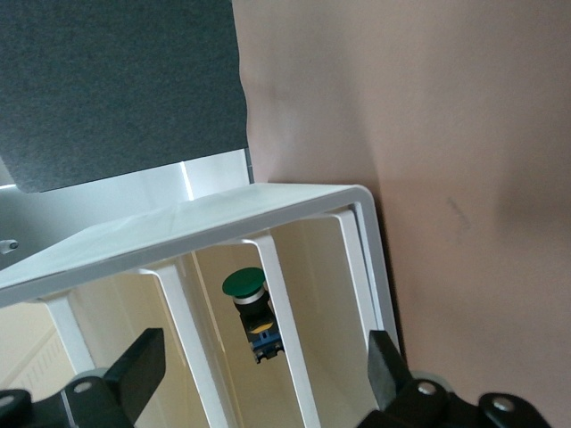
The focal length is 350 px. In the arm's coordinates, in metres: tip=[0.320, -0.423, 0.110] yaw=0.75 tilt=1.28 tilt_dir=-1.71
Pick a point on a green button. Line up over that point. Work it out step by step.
Green button: at (244, 286)
Where the gripper would land: (460, 275)
Gap right in the image ≈ -0.099 m
Gap up in the image ≈ -0.080 m
Image right, in the arm's axes = (cos(yaw), sin(yaw)) = (cos(0.75), sin(0.75)) = (0.732, 0.682)
Image up, in the arm's axes = (-sin(yaw), cos(yaw)) = (-0.682, 0.732)
Move = gap right * image right + gap up * image up = -0.099 * (0.732, 0.682) + (-0.080) * (-0.682, 0.732) = (-0.018, -0.126) m
Goal = tip + move = (0.320, -0.423) + (-0.018, -0.126) = (0.302, -0.549) m
Distance to move = sqrt((-0.018)^2 + (-0.126)^2) = 0.127 m
Already lined up (within 0.02 m)? 0.127 >= 0.02, so no
